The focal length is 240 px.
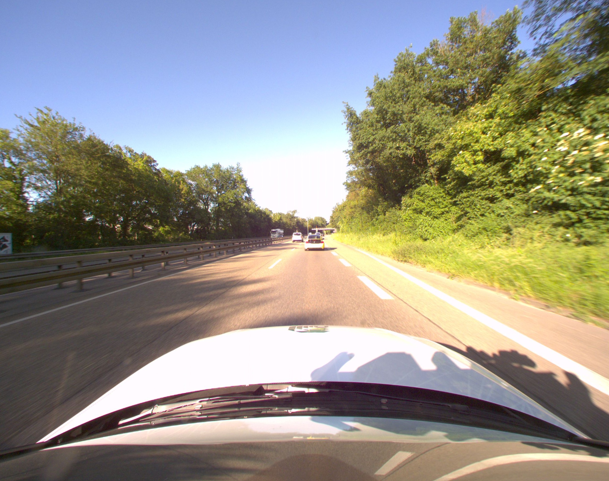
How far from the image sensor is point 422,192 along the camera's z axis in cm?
1868

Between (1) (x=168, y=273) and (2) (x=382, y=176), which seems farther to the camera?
(2) (x=382, y=176)

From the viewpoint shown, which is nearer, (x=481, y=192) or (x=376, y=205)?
(x=481, y=192)

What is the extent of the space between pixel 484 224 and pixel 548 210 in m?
2.37

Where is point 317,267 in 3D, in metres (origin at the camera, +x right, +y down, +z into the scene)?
(0.59, 1.17, 11.15)

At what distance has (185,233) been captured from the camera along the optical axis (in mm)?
45901

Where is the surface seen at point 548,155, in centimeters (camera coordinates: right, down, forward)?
(1005, -345, 993)

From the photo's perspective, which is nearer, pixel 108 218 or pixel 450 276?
pixel 450 276

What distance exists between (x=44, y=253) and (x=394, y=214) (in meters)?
31.3

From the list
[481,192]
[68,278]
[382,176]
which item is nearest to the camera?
[68,278]

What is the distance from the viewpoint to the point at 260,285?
7.36 meters

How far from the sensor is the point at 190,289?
6934 millimetres

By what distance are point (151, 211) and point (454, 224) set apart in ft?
112

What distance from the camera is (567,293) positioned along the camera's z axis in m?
4.77

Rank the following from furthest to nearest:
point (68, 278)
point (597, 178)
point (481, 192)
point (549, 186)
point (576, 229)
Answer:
point (481, 192), point (549, 186), point (576, 229), point (597, 178), point (68, 278)

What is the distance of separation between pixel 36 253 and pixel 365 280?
24228 mm

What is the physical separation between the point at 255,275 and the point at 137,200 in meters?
29.7

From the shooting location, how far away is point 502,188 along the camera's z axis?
1270cm

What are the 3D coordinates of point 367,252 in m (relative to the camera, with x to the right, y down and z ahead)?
(4.81, 0.91, 18.65)

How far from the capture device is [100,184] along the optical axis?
24.8m

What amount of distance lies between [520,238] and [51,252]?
30294 millimetres

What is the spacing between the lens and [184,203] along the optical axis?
45.6m

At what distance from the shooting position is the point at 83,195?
79.7 ft
